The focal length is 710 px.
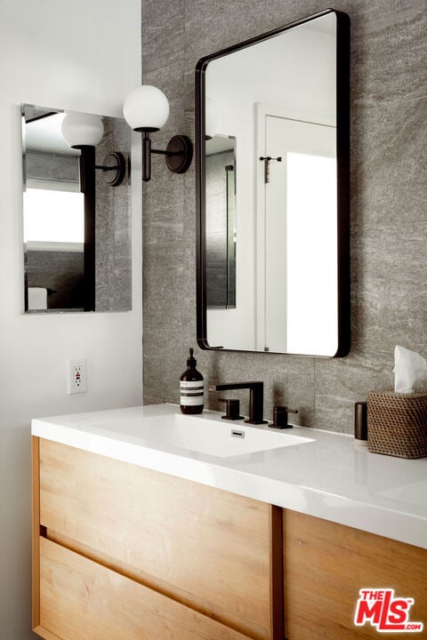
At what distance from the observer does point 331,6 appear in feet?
5.95

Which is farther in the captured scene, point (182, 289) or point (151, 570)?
point (182, 289)

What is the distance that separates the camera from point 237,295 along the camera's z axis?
207 cm

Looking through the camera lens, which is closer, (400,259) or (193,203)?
(400,259)

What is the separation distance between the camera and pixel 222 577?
1.43 meters

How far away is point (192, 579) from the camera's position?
1.50 meters

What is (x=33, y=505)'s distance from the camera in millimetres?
2055

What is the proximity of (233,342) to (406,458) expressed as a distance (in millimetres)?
719

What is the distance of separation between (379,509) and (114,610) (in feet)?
2.94

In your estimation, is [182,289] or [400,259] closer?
[400,259]

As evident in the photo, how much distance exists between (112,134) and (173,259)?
459mm

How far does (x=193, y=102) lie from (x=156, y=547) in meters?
1.38

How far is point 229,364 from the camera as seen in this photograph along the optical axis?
214 centimetres

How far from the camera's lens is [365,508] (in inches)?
45.8

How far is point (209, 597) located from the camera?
1458 mm

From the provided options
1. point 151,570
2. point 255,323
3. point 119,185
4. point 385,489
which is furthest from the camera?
point 119,185

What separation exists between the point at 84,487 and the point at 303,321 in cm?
72

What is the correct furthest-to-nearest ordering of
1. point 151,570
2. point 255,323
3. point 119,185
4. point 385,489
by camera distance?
point 119,185 > point 255,323 > point 151,570 > point 385,489

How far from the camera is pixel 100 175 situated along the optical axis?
2324mm

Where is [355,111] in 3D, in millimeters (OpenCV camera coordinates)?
(349, -513, 1745)

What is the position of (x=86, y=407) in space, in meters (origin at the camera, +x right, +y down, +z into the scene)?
(-0.42, 0.29, 2.32)

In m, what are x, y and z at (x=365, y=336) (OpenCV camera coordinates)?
(0.37, 0.04, 1.74)

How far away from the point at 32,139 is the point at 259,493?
1364mm
